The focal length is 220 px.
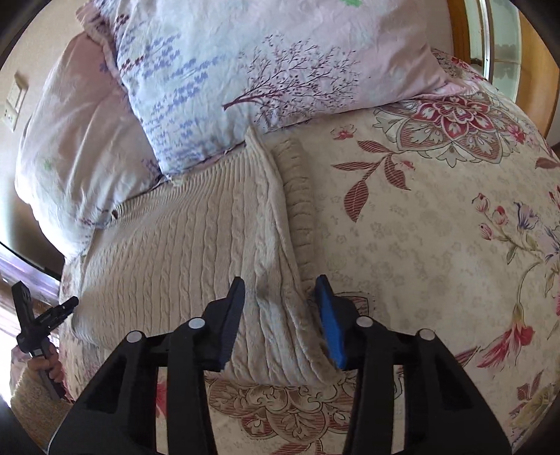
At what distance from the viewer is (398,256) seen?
12.7 cm

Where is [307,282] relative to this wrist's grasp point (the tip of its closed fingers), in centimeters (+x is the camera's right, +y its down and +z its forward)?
(1.7, -0.2, 0.0)

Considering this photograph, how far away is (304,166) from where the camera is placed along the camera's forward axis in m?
0.176

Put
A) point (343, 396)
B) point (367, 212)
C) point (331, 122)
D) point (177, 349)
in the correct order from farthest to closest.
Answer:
point (331, 122), point (367, 212), point (343, 396), point (177, 349)

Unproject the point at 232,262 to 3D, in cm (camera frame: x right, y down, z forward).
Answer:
(-3.5, 2.6, 16.0)

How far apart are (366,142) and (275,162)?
9.0 centimetres

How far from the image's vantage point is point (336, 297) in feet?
0.311

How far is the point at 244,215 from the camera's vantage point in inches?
6.92

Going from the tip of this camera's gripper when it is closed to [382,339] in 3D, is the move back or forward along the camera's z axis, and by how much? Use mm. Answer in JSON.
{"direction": "back", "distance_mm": 65}

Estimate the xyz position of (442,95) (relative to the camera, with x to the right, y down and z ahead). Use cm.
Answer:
(19.2, -15.4, 16.1)

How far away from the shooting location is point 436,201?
0.425 ft

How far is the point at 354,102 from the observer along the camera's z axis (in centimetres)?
18.1

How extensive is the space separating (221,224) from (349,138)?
0.484ft

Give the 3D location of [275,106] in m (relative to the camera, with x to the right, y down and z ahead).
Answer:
(-0.003, -0.120, 0.191)

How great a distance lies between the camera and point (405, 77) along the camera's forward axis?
0.150 meters

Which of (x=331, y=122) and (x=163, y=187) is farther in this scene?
(x=163, y=187)

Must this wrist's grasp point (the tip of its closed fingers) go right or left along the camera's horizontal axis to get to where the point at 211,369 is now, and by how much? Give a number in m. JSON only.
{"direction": "left", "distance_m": 0.026}

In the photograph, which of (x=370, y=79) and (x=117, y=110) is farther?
(x=117, y=110)

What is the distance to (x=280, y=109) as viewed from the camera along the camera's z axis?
0.194 metres

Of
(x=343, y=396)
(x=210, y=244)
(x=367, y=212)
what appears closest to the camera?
(x=343, y=396)

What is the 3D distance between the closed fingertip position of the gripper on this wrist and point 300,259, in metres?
0.023

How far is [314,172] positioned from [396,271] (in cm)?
11.4

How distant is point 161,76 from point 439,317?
332 mm

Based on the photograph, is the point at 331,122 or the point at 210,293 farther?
the point at 331,122

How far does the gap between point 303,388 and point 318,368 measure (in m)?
0.033

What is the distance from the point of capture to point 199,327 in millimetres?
73

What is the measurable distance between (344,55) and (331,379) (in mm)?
247
